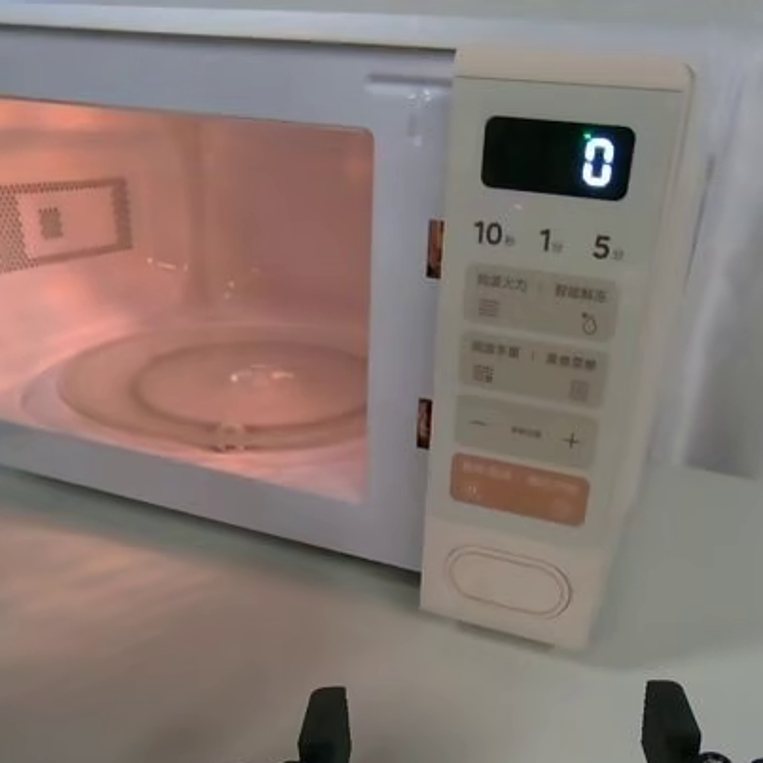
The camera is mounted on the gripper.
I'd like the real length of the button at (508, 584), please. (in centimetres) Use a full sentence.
Physically, the button at (508, 584) is about 5.7 cm in length.
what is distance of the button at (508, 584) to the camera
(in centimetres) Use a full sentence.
In this image, the depth of the button at (508, 584) is roughly 33.3 cm.
